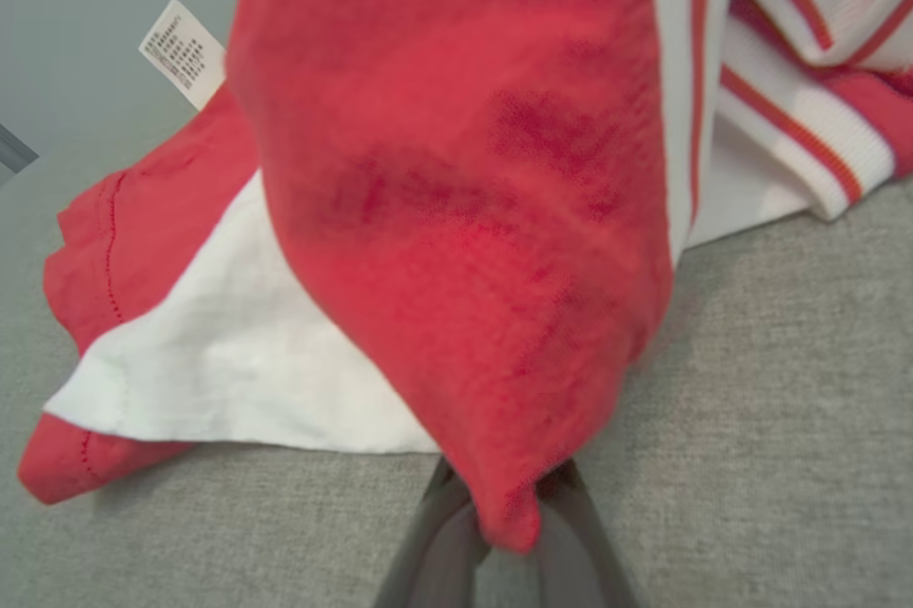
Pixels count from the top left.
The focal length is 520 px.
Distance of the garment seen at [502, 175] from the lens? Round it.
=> Roughly 6cm.
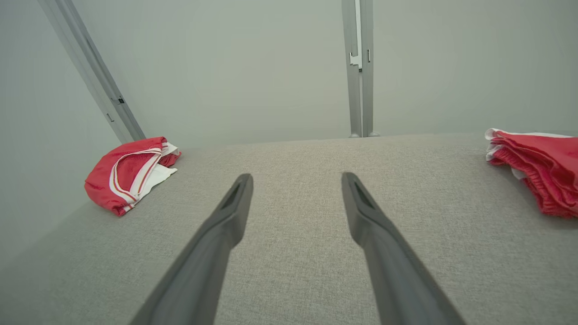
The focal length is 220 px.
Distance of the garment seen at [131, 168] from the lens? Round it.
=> Roughly 48cm.
